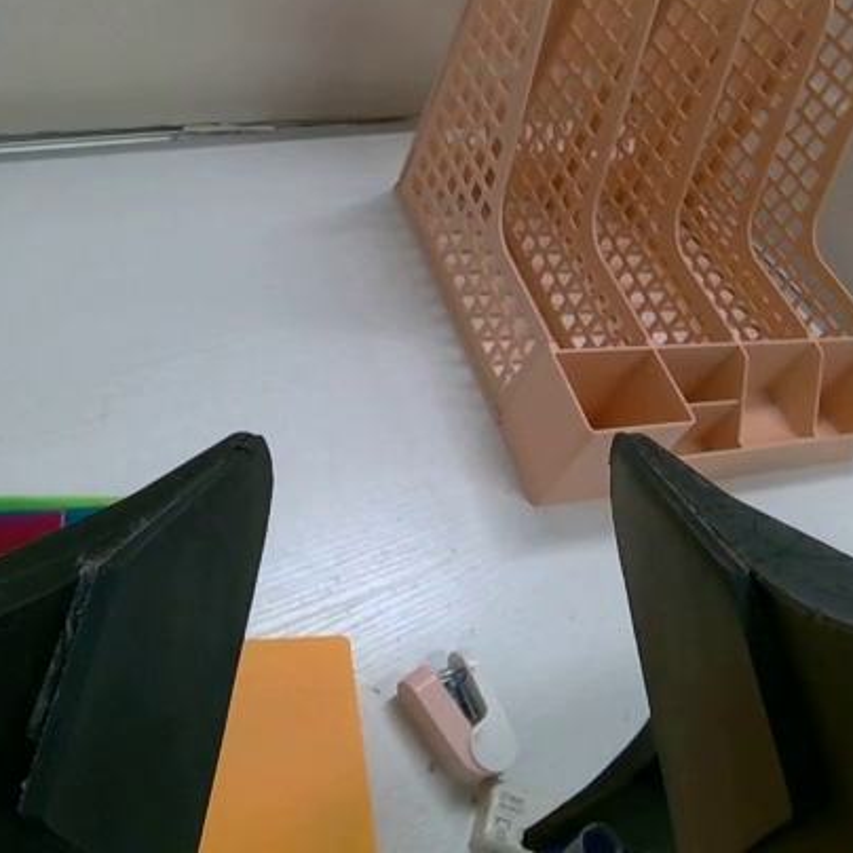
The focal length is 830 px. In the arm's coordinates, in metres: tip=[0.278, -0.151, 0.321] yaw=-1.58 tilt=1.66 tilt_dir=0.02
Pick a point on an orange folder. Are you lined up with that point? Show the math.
Orange folder: at (292, 784)
Spot straight below the gripper: below the picture
Error right in the picture ≈ 0.020 m
Error up in the picture ≈ 0.024 m
Picture right, in the arm's axes = (cos(yaw), sin(yaw)) = (cos(-1.58), sin(-1.58)) = (-0.009, -1.000)
Picture up, in the arm's axes = (-sin(yaw), cos(yaw)) = (1.000, -0.009)
Move = error right × picture right + error up × picture up = 0.020 × (-0.009, -1.000) + 0.024 × (1.000, -0.009) = (0.024, -0.020) m
Goal = tip + move = (0.278, -0.151) + (0.024, -0.020) = (0.302, -0.171) m
Length of the move = √(0.024² + (-0.020)²) = 0.031 m
Lined up (within 0.02 m)? 0.031 ≥ 0.02, so no
